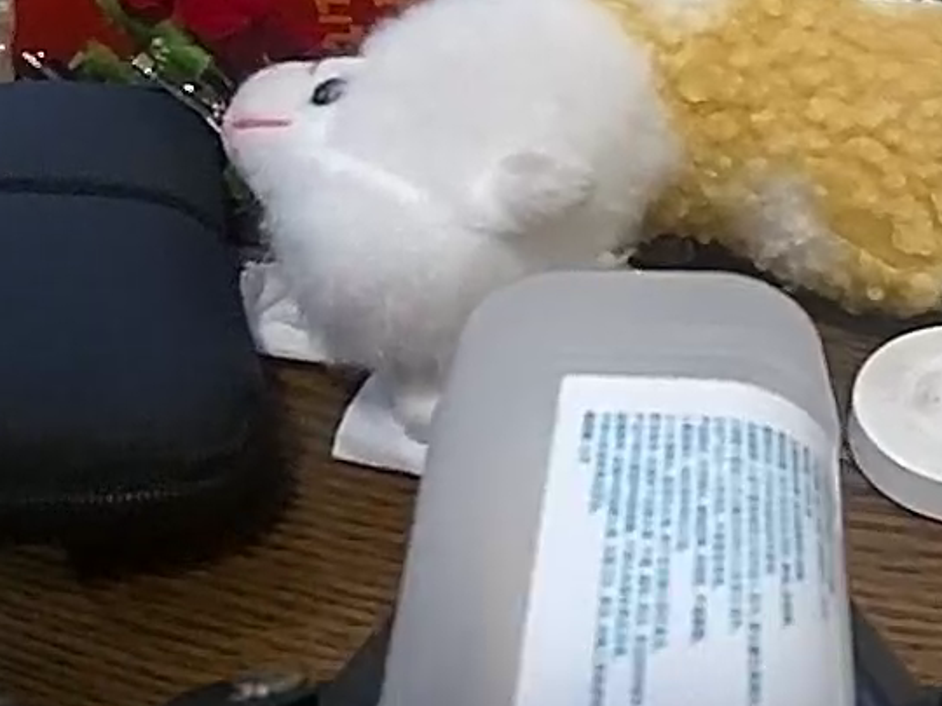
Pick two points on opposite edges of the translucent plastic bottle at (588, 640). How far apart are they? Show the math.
Actual size ≈ 3.8 cm
Edge pixels: (388, 654), (851, 623)
Size in the image = √((851 - 388)² + (654 - 623)²) = 464 px
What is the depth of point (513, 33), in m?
0.202
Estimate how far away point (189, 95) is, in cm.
26.6
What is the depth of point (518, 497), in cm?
10.8
